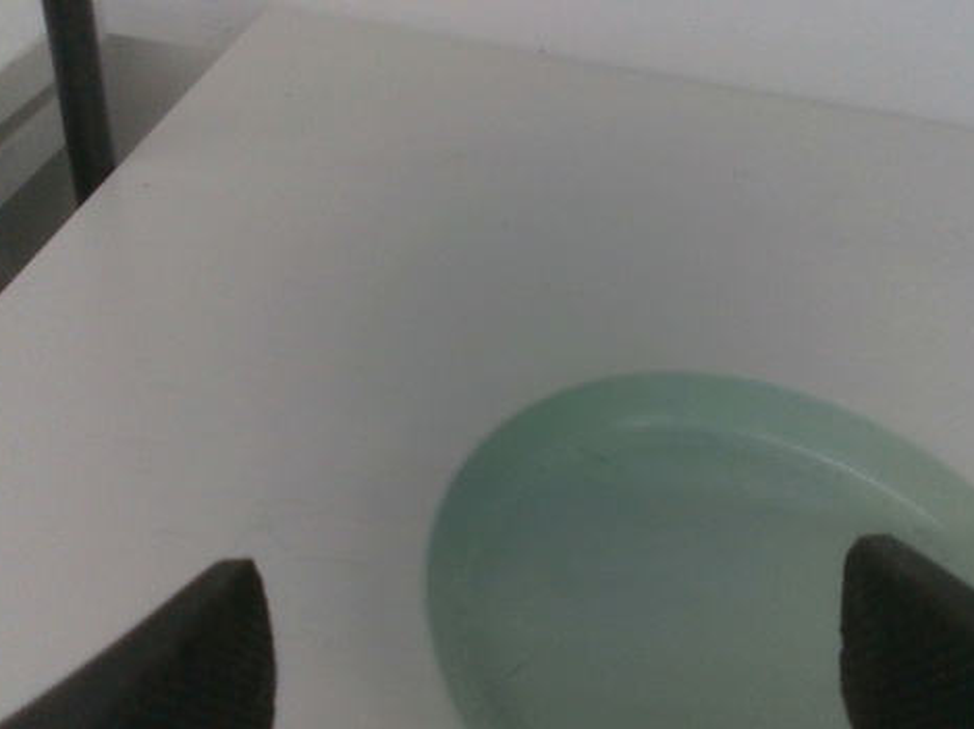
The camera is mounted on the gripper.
If the dark upright post at pixel <71, 84> were moved to the opposite side of the gripper, would it then be to the right of the gripper from the camera's view?
Answer:
yes
Suppose you stand behind the camera facing the same way. Which shoulder, left or right, is the dark upright post at pixel <71, 84> closer to?
Answer:
left
